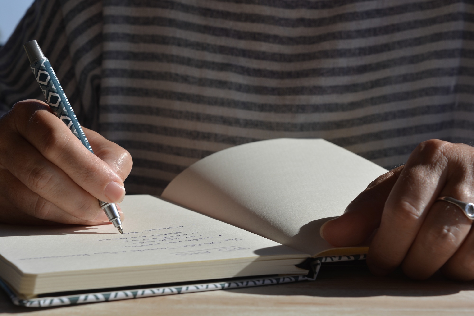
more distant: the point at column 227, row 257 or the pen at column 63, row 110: the pen at column 63, row 110
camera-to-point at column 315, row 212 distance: 0.346 m
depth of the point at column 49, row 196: 0.337 m
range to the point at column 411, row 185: 0.291 m
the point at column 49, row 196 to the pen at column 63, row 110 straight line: 0.055 m
